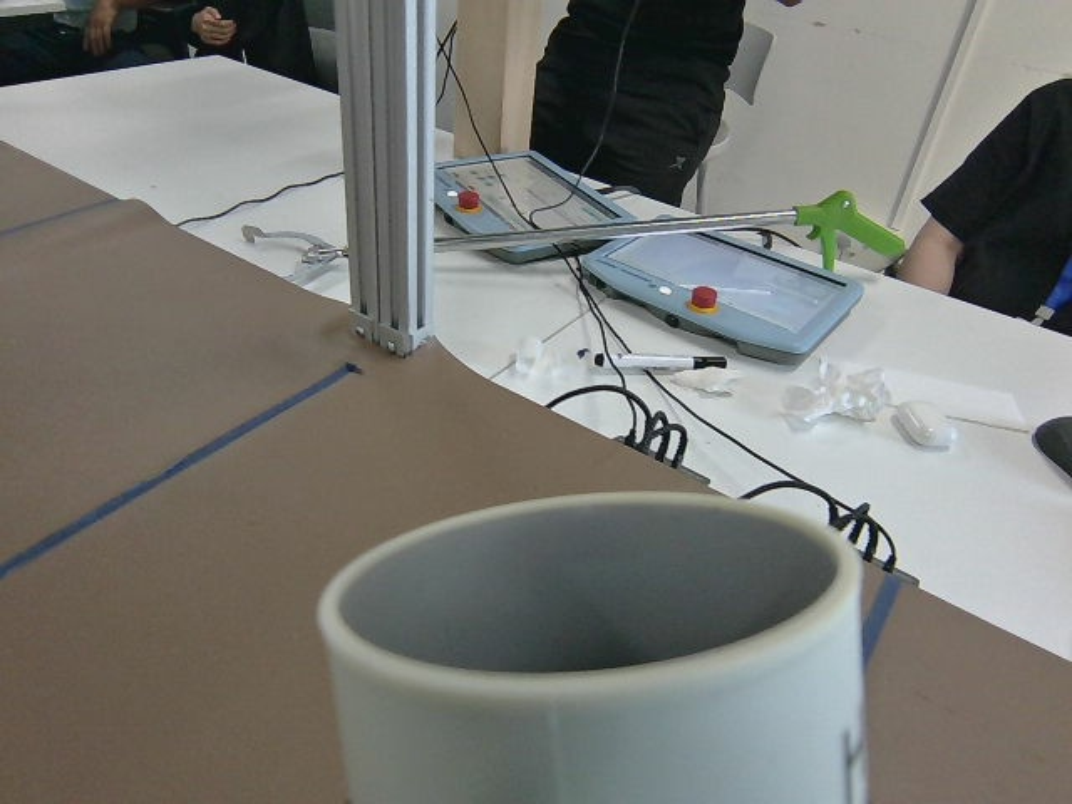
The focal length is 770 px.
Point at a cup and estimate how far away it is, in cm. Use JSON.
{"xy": [649, 645], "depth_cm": 16.1}
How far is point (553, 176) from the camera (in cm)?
117.2
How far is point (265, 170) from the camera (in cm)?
118.3
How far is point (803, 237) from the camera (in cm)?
108.9
